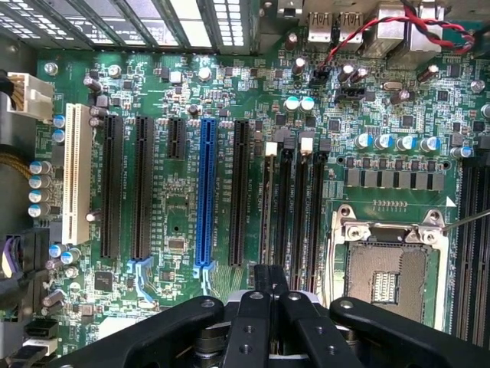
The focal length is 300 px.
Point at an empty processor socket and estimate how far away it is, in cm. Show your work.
Location: (390, 275)
Edge pixels: (346, 274), (424, 284)
Size in pixels = √((424 − 346)² + (284 − 274)²) = 79 px
Physical size ≈ 5.0 cm
Distance from the camera = focal length × physical size / size in pixels = 300 × 5.0 / 79 = 19.0 cm
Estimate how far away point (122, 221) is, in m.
0.196
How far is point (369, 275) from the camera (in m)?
0.190
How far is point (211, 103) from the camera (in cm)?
19.3
